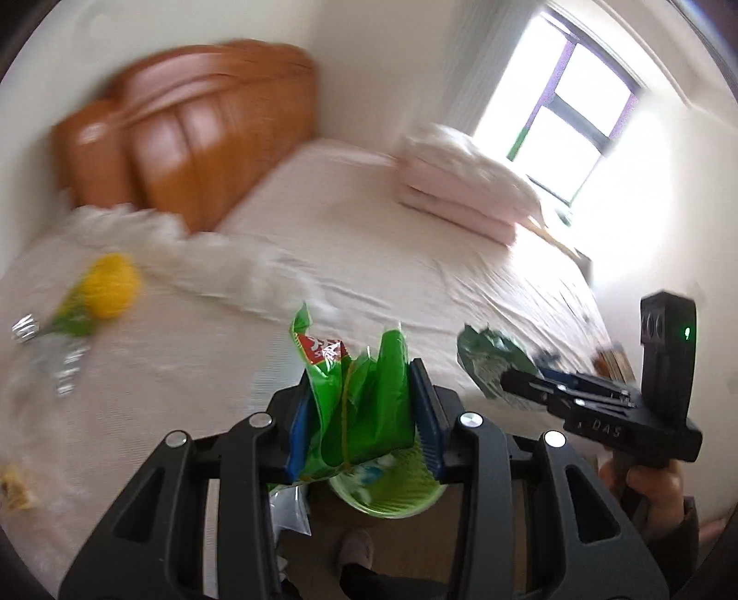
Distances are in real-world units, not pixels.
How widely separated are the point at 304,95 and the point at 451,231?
101.2 cm

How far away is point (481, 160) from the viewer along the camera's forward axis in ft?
3.523

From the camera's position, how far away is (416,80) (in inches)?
48.93

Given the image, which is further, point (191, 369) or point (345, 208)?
point (345, 208)

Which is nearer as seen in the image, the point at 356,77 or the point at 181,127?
the point at 181,127

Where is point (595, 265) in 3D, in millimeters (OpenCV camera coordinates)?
(1916, -293, 1769)

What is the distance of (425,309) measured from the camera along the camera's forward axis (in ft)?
2.769

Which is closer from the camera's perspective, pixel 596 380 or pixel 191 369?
pixel 596 380

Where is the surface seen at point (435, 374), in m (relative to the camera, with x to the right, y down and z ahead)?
(0.180, 0.187, 0.694)

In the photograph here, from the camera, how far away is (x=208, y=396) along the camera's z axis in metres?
0.234

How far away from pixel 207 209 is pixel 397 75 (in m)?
1.312

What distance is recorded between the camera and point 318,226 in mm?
953

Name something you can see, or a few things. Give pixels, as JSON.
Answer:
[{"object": "lace-covered tabletop", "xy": [194, 369]}, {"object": "crumpled bright green snack bag", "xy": [360, 402]}, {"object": "small yellow scrap", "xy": [14, 485]}]

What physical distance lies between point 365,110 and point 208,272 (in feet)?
5.178

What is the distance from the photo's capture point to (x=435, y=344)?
76.8 centimetres

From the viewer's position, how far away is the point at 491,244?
4.124 feet

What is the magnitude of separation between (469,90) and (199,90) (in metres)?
1.817

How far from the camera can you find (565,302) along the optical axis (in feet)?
3.863
